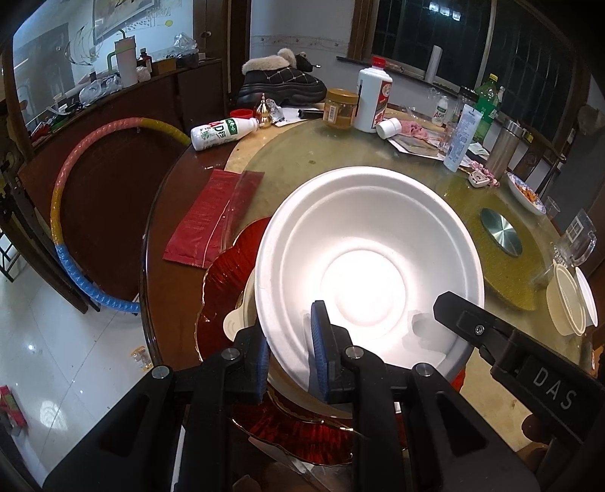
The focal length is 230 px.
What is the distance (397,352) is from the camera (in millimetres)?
124

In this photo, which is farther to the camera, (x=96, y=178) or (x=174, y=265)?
(x=96, y=178)

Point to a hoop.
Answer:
(61, 212)

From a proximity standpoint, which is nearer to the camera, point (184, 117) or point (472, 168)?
point (472, 168)

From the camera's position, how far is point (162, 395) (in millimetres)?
55

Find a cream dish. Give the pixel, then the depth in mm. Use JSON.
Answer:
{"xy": [235, 322], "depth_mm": 132}

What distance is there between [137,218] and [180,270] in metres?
0.94

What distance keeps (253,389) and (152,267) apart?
0.783 ft

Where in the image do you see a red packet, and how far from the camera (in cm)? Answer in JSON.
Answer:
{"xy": [212, 216], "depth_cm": 28.1}

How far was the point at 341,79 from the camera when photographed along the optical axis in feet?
4.32

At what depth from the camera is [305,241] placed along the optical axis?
0.13m

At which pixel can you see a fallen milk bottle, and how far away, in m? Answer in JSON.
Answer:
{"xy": [223, 133], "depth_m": 0.404}

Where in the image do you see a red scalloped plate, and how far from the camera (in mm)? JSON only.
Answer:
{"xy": [227, 273], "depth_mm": 162}

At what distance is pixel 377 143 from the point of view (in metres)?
0.47

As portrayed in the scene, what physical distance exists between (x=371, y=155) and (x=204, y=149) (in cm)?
34.0

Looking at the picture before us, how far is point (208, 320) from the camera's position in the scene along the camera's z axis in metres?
0.14

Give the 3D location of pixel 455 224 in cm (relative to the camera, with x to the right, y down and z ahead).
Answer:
(10.2, -1.4, 11.8)

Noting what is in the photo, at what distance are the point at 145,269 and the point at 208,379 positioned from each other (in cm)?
23.5

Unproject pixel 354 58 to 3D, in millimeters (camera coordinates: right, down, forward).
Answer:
(428, -1289, 1161)

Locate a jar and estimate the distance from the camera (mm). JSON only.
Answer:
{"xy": [340, 108], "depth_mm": 418}

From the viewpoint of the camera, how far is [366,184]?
5.19 inches

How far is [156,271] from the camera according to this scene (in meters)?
0.24

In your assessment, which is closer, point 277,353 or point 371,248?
point 277,353
